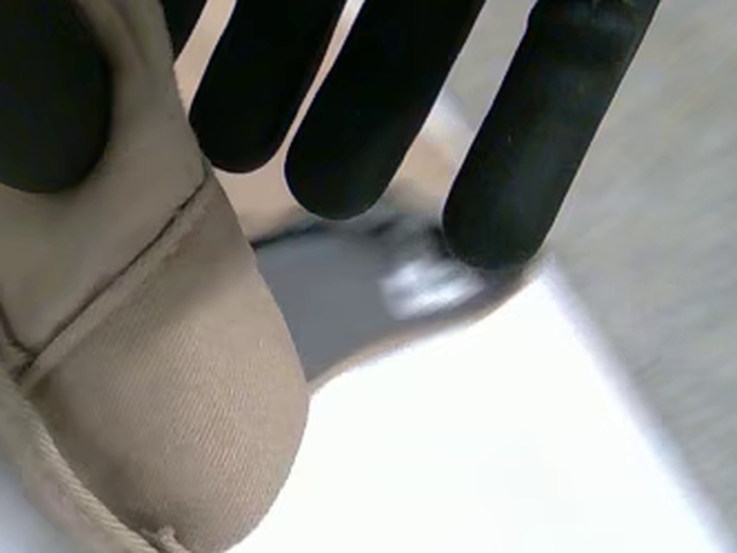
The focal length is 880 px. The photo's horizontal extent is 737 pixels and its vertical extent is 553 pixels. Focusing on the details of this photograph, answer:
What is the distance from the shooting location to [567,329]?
54.1 centimetres

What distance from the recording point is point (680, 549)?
49.1 centimetres

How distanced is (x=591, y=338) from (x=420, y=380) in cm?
28.8

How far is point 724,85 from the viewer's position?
1.754 ft

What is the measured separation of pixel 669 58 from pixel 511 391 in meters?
0.26

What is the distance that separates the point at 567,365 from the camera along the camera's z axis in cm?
50.0

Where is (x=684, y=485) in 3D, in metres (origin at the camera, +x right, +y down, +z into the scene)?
(0.192, 0.128, 0.580)

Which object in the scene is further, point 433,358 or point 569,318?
point 569,318

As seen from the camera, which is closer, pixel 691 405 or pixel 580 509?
pixel 580 509

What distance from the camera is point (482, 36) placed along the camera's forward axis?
1.867 feet

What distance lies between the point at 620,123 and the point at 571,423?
0.20 meters

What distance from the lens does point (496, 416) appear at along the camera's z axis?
14.43 inches

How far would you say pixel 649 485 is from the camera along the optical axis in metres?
0.51

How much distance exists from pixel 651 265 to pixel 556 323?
83mm

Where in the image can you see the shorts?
(145, 383)

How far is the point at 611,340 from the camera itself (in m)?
0.59

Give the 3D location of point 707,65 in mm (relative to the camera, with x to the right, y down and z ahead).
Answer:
(193, -122, 535)
